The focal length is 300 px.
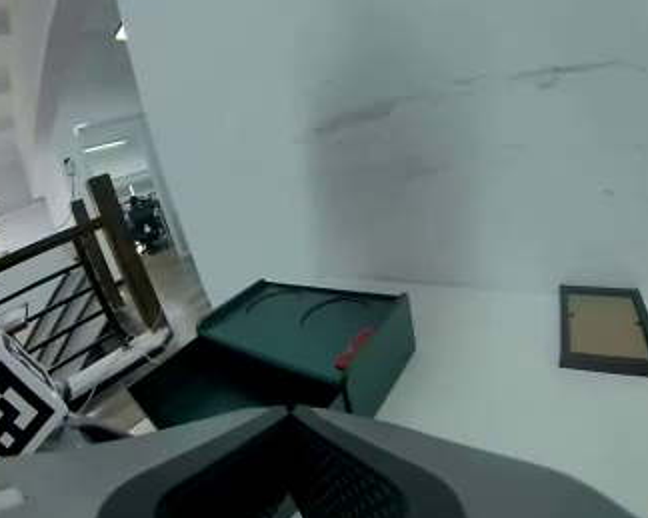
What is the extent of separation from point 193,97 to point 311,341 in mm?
664

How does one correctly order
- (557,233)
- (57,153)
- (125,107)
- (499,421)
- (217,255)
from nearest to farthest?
1. (499,421)
2. (557,233)
3. (217,255)
4. (57,153)
5. (125,107)

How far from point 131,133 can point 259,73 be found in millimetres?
4117

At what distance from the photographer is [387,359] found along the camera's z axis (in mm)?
294

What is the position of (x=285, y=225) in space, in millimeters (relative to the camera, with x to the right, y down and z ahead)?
(-83, -73, 640)

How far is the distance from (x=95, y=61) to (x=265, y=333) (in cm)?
403.5

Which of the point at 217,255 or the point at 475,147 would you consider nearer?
the point at 475,147

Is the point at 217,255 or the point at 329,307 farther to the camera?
the point at 217,255

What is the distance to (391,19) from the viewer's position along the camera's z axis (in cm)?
35.3

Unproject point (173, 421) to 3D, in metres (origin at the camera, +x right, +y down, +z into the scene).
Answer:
(-0.182, 0.200, 0.316)

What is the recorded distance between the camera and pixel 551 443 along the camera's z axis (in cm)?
19.9

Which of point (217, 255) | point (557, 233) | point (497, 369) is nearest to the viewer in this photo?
point (497, 369)

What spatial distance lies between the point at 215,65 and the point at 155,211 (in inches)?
176.41

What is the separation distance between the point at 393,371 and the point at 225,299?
29.45 inches

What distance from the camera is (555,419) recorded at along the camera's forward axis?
0.218 metres

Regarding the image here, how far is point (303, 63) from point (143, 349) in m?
2.047

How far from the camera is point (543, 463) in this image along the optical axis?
0.613 ft

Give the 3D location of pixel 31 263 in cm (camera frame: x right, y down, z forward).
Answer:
(-195.6, 1.9, 150.2)

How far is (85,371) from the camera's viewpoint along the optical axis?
1641mm

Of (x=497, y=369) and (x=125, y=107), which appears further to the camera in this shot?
(x=125, y=107)

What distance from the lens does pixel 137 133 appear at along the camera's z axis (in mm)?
3540

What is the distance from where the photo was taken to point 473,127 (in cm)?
36.2

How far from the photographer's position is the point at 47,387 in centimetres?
15.1
